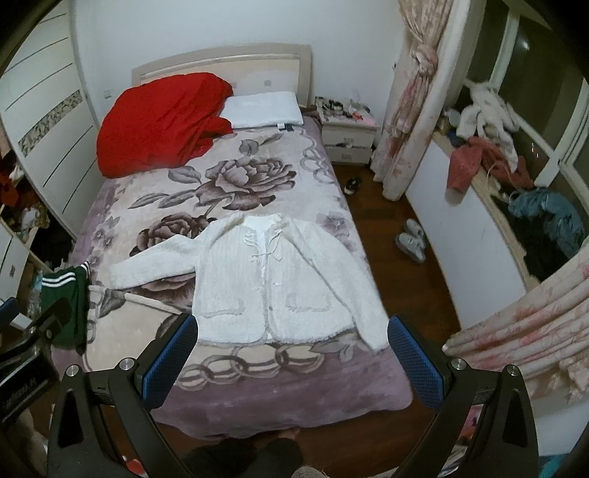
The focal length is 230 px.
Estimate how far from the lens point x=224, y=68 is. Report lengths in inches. 50.8
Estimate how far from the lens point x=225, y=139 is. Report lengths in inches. 53.0
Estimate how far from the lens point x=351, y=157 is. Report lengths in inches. 74.2
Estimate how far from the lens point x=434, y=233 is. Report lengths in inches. 58.5
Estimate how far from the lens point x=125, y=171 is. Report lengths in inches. 43.2
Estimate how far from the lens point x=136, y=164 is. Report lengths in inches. 42.7
